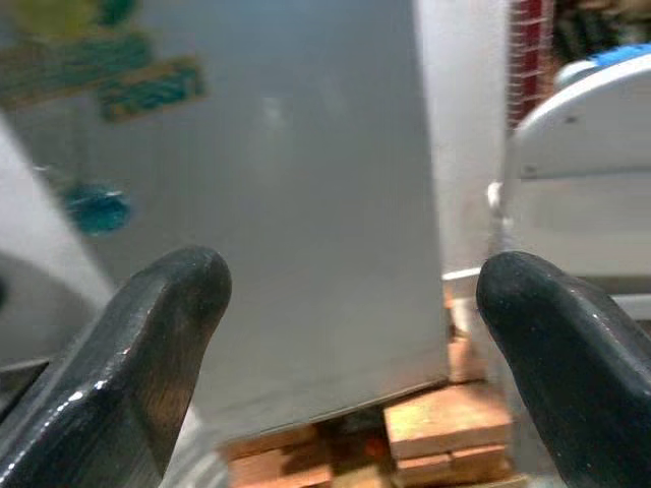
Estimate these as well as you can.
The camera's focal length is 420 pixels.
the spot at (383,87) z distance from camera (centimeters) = 47.0
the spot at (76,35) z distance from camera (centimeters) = 39.4
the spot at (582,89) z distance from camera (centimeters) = 45.9
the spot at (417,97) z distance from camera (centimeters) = 48.1
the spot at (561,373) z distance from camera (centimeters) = 7.2
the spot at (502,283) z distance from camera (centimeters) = 9.3
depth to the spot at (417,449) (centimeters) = 72.6
